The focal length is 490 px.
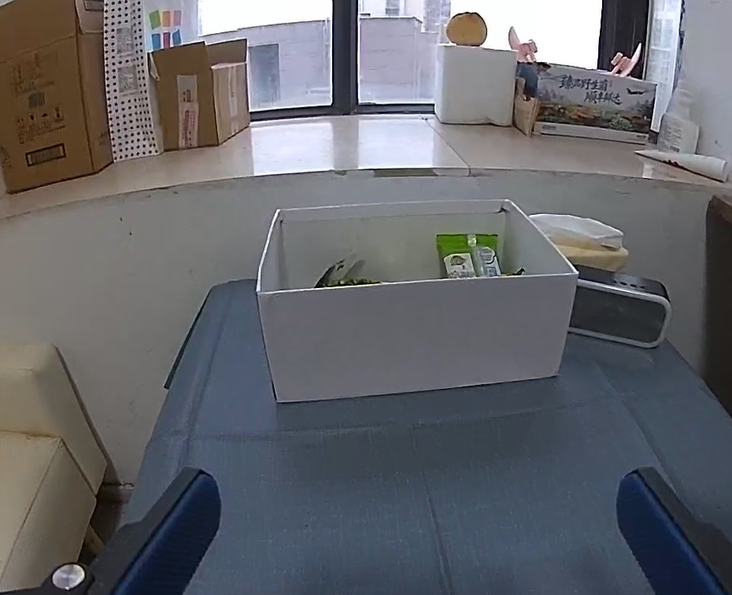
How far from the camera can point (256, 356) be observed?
1.694 feet

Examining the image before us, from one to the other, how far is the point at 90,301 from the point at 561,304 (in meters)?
0.74

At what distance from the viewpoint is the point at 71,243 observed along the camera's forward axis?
2.279ft

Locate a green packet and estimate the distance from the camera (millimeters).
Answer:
(466,255), 576 millimeters

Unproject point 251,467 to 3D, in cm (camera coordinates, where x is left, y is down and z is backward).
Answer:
(9.9, 14.0, -38.0)

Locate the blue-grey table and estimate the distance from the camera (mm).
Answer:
[430, 535], 316 mm

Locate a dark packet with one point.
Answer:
(340, 275)

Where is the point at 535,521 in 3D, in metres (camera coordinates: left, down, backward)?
(-0.124, 0.167, -0.317)

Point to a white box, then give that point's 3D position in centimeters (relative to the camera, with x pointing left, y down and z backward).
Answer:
(414, 329), at (-4.2, 2.8, -41.7)

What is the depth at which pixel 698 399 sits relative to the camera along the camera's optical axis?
412mm

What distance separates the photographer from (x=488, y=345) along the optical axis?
1.423ft

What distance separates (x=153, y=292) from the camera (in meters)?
0.75

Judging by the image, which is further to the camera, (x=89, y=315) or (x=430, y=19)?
(x=430, y=19)

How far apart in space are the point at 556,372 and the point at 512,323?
0.09m

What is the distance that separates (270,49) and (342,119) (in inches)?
11.12

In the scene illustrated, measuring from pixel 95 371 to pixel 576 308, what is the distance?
2.725 feet

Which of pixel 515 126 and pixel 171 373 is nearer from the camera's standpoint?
pixel 171 373

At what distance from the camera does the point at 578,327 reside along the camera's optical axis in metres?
0.52

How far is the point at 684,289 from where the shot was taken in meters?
0.79

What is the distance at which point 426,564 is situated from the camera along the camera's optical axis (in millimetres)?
296
